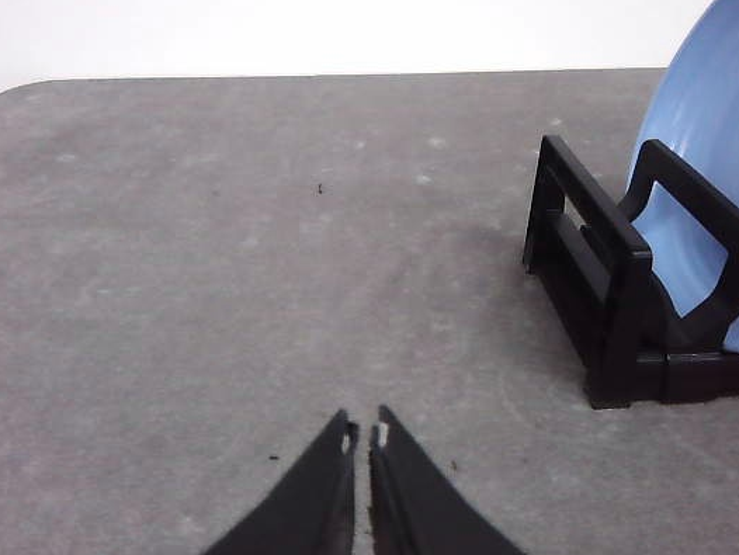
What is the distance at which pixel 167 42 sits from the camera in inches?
26.52

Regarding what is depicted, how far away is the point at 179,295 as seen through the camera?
0.353m

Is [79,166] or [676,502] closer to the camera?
[676,502]

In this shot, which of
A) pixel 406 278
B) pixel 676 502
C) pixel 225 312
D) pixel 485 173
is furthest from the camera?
pixel 485 173

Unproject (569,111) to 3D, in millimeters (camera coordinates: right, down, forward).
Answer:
(182, -151, 583)

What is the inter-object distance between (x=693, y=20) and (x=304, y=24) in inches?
15.94

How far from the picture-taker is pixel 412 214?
42.9 cm

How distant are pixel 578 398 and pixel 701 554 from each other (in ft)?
0.257

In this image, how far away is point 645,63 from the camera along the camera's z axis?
0.693 meters

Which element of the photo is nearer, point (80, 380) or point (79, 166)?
point (80, 380)

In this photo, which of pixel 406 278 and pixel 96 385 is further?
pixel 406 278

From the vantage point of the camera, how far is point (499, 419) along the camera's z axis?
0.274 meters

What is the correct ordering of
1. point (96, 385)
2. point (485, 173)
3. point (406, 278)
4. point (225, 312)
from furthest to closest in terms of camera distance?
point (485, 173) → point (406, 278) → point (225, 312) → point (96, 385)

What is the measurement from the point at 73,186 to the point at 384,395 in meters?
0.317

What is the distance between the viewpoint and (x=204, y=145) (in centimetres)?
53.6

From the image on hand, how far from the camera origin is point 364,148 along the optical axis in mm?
524

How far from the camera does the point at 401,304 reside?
34.4 centimetres

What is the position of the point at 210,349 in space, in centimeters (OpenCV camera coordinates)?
(-7.9, 3.6, 31.5)

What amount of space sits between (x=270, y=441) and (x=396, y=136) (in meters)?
0.342

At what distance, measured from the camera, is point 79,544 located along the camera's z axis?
0.228 meters

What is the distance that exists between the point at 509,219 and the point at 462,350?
0.453 ft

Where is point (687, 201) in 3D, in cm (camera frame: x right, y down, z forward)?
(14.5, -3.5, 29.5)

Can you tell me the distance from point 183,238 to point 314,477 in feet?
1.100
